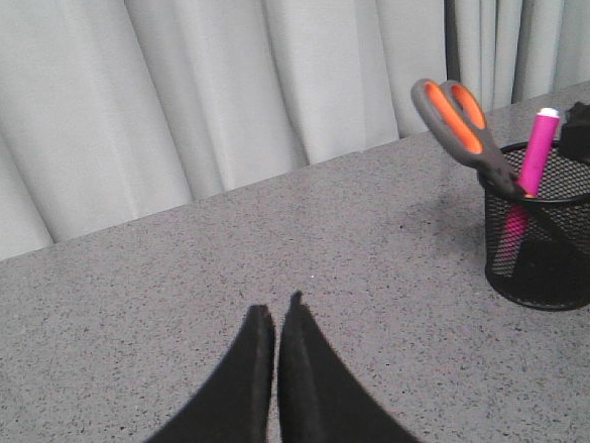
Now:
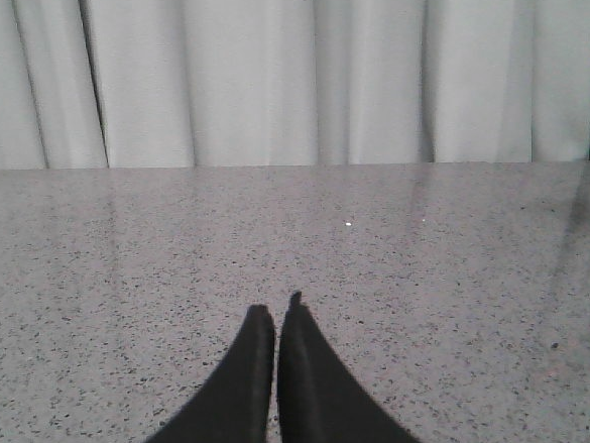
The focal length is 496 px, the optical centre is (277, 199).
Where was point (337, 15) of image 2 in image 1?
[167, 37]
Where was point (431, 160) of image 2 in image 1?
[306, 163]
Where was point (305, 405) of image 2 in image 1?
on the gripper
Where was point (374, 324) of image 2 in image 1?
out of view
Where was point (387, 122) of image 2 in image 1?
[252, 138]
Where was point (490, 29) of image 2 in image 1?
[335, 23]
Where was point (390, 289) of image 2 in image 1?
hidden
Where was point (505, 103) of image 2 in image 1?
[365, 93]
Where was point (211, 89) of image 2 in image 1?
[41, 148]
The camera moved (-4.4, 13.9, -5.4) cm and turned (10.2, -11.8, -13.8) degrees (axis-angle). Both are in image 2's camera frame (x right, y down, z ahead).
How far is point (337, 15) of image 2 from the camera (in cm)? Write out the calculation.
Same point in image 1: (167, 37)
Lens distortion: small
Without the rotation = (167, 37) rotated by (-10.2, 11.8, 13.8) degrees = (301, 123)
Parallax in y = 123 − 15 = 108 px
Pixels from centre = 123 − 199 = -76 px
Depth = (focal length × move down − pixels from centre × move ahead) / parallax = (496 × 13.9 − (-76) × (-5.4)) / 108 = (6894.4 − 410.4) / 108 = 6484 / 108 = 60.0 cm
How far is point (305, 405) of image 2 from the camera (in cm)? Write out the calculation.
Same point in image 1: it moves with the camera, so can't triangulate
Depth ≈ 7.4 cm
